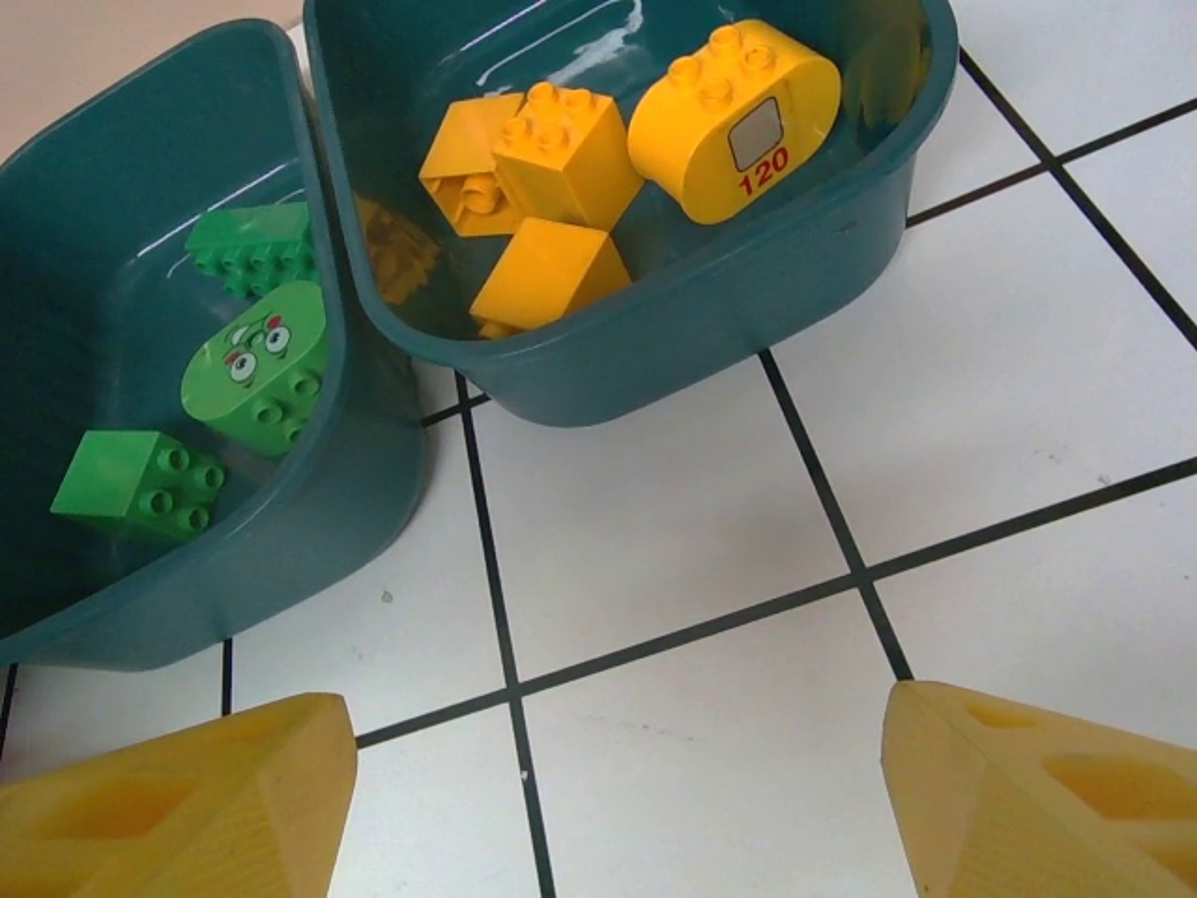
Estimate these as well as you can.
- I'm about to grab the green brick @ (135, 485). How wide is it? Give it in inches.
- roughly 2.0 inches
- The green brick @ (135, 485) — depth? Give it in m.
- Close to 0.247 meters.
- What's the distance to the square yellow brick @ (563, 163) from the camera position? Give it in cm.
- I'd say 23.3 centimeters.
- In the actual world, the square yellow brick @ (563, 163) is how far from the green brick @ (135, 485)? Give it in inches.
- That's roughly 7.0 inches.
